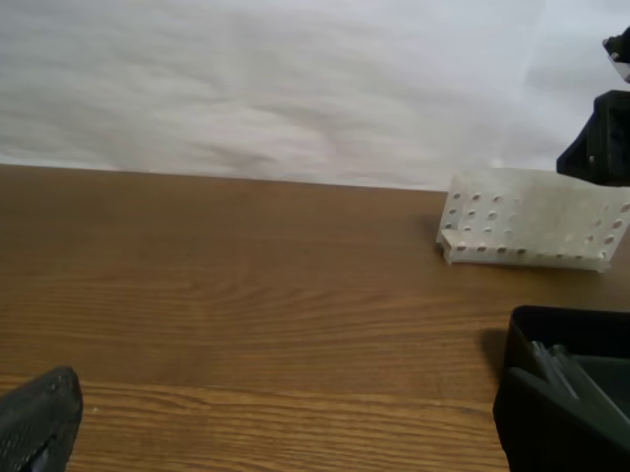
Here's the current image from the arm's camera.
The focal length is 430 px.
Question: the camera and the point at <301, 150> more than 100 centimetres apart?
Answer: No

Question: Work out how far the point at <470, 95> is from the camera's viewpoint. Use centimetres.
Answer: 57.8 centimetres

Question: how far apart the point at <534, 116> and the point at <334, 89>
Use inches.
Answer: 10.9 inches

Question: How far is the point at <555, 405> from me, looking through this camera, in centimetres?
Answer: 8.1 centimetres

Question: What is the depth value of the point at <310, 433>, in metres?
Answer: 0.278 metres

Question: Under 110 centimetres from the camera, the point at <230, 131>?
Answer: Yes

